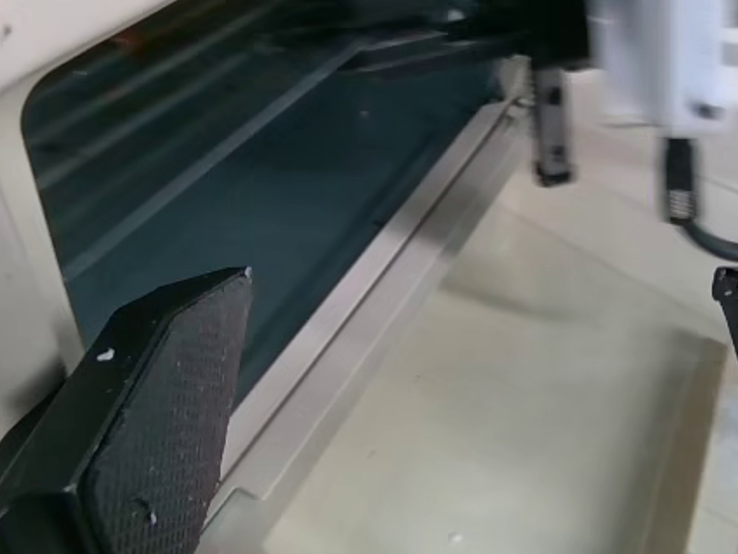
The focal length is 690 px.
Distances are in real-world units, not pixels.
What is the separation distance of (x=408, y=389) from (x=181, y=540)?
0.539 ft

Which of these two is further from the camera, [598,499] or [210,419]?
[598,499]

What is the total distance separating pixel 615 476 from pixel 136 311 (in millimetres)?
196

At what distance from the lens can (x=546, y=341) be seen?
263mm

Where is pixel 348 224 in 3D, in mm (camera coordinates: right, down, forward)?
(-7, -19, 248)

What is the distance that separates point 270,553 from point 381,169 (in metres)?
0.141

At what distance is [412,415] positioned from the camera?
234 millimetres

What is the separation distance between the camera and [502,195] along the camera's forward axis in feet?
1.001

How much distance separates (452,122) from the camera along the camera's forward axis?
0.960 feet

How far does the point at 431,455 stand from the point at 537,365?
57 mm

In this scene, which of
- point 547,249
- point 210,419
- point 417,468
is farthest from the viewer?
point 547,249

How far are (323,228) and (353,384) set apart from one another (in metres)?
0.058

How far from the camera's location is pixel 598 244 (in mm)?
299

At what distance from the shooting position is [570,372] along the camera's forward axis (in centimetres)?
25.6

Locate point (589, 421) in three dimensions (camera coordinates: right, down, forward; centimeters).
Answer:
(7.9, 5.2, 24.5)

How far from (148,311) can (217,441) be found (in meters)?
0.020

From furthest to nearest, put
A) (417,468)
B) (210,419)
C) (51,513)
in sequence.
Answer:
(417,468) → (210,419) → (51,513)

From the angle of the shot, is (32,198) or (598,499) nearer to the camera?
(32,198)

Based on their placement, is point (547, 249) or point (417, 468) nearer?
point (417, 468)

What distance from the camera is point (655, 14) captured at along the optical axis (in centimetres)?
13.6

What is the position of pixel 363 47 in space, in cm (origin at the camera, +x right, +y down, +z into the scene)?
(-0.2, -7.1, 20.7)

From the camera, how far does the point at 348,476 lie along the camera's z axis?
0.714 feet

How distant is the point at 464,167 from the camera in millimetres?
270
